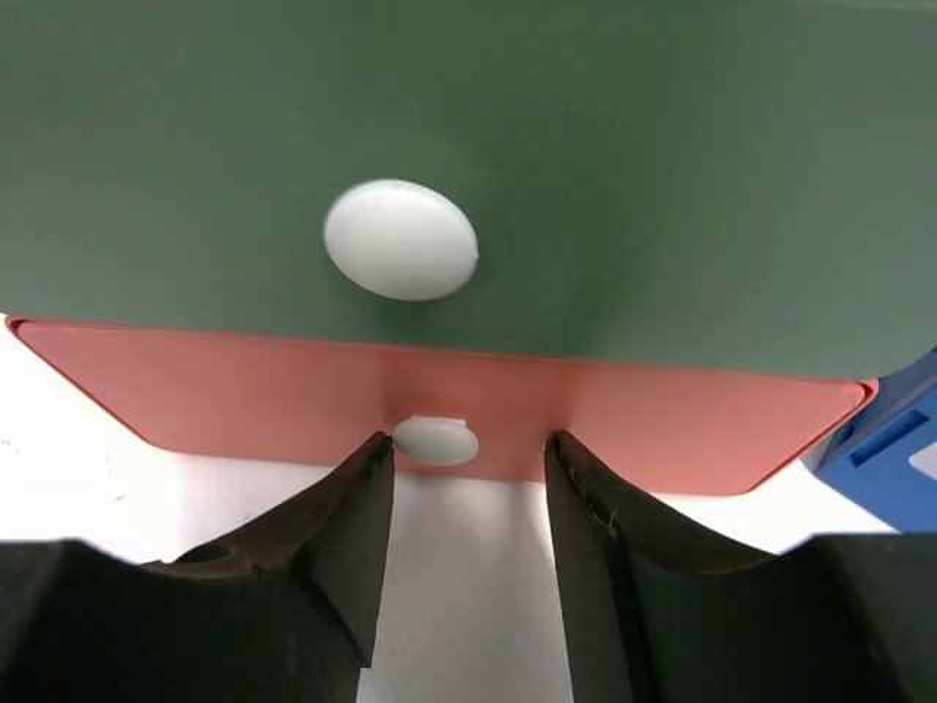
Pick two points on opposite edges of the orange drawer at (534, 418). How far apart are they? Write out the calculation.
True size ≈ 18.1 cm
Endpoints: (76, 385), (821, 440)
Apparent size = √((821 − 76)² + (440 − 385)²) = 747 px
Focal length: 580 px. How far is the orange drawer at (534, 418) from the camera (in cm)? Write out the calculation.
Distance from the camera = focal length × true size ÷ apparent size = 580 × 18.1 ÷ 747 = 14.1 cm
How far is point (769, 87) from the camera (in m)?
0.063
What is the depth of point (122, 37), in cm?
6.5
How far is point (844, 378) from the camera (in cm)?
11.2
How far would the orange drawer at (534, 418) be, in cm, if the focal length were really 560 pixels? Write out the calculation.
Distance from the camera = focal length × true size ÷ apparent size = 560 × 18.1 ÷ 747 = 13.6 cm
